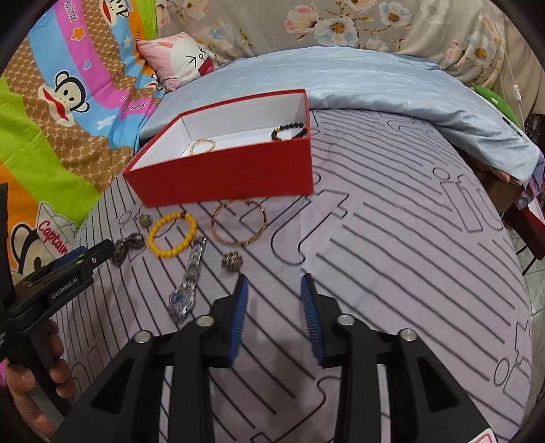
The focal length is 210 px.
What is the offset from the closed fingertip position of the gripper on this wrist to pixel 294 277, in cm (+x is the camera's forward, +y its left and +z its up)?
(3.6, -1.5, -0.2)

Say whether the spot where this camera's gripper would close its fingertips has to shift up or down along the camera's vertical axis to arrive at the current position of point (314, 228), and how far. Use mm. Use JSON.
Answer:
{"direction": "up", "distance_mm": 37}

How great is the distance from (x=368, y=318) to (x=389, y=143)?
0.244m

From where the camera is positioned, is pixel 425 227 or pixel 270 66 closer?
pixel 425 227

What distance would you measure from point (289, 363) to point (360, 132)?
31.2 centimetres

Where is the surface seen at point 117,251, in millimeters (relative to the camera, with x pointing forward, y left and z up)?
(211, 197, -29)

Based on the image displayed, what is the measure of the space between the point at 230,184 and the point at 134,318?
0.172 metres

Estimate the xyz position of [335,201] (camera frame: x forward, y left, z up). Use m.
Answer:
(0.205, -0.061, 0.028)

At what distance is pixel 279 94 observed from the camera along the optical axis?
0.940 ft

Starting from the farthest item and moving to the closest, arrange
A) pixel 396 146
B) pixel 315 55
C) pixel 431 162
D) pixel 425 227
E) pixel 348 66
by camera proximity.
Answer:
pixel 315 55 → pixel 348 66 → pixel 396 146 → pixel 431 162 → pixel 425 227

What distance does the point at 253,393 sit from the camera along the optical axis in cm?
11.3

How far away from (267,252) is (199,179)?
0.106 m

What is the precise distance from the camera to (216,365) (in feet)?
0.211

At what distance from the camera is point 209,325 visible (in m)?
0.073

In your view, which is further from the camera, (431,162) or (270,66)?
(270,66)

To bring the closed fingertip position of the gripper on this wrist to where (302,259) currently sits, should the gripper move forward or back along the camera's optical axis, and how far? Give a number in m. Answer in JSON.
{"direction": "forward", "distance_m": 0.045}

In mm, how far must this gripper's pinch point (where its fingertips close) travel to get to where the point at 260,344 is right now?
48

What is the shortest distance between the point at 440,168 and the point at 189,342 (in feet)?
1.031

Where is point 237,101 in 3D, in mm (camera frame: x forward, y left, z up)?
(301, 60, 212)

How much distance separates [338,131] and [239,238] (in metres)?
0.227

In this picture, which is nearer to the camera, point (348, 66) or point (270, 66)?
point (348, 66)

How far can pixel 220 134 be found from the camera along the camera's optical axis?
1.151 ft

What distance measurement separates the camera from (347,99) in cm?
32.4

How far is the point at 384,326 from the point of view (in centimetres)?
12.5

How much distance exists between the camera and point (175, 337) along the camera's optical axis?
0.070 metres

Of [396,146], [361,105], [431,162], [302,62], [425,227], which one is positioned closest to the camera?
[425,227]

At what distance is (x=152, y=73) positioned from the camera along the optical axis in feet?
2.073
